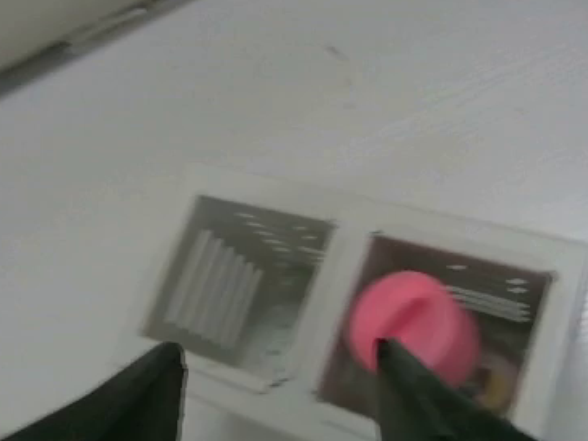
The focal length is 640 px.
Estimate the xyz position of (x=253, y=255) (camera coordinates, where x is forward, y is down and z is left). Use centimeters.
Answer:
(34.6, 1.9, 2.2)

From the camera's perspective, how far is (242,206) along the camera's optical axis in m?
0.30

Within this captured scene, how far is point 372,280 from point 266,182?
0.07 meters

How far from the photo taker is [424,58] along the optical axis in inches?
17.82

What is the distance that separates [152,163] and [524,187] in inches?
10.86

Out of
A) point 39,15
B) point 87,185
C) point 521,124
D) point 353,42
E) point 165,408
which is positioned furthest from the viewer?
point 39,15

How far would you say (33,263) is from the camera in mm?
502

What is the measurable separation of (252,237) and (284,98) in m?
0.19

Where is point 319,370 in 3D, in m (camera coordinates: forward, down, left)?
(0.251, 0.060, -0.010)

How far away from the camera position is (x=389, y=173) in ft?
1.39

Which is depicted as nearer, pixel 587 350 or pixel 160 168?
pixel 587 350

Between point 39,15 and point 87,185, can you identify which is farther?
point 39,15

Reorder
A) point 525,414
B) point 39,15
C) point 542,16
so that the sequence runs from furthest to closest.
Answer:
point 39,15 > point 542,16 > point 525,414

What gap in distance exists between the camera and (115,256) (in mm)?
477

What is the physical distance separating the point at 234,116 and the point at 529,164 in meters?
0.22

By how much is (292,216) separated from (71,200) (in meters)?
0.29

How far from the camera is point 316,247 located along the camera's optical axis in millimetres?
303

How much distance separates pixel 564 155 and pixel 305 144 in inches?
6.76

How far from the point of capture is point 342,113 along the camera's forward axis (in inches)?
18.01

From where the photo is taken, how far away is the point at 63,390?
0.44m

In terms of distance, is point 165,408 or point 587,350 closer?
point 165,408

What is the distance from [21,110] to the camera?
585 mm

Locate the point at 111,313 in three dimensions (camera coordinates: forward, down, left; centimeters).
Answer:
(45.7, 6.7, 13.1)
